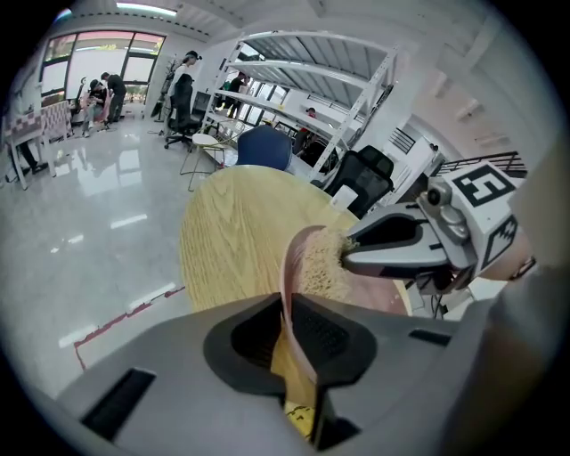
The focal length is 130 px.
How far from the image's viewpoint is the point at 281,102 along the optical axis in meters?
5.145

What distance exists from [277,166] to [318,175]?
1.989ft

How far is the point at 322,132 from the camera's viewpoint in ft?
3.123

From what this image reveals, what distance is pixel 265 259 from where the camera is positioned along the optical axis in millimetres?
166

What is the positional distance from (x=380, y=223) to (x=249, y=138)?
1097 millimetres

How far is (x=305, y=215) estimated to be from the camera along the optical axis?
30.7 centimetres

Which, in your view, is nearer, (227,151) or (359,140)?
(359,140)

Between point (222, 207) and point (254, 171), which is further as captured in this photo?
point (254, 171)

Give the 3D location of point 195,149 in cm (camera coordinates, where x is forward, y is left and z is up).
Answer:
(189.0, 153.2, 137.3)

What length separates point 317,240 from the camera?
13.7 cm

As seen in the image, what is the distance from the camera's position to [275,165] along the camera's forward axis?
0.967 metres

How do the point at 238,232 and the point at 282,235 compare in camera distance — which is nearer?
the point at 238,232

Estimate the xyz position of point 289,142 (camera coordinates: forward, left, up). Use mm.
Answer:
(950, -45, 677)

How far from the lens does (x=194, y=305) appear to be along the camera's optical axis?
0.094m

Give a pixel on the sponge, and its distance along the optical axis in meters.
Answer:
(321, 267), 0.118 meters

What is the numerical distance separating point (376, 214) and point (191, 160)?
2.286m

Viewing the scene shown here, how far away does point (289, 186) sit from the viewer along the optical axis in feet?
1.254

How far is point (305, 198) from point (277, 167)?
0.707m
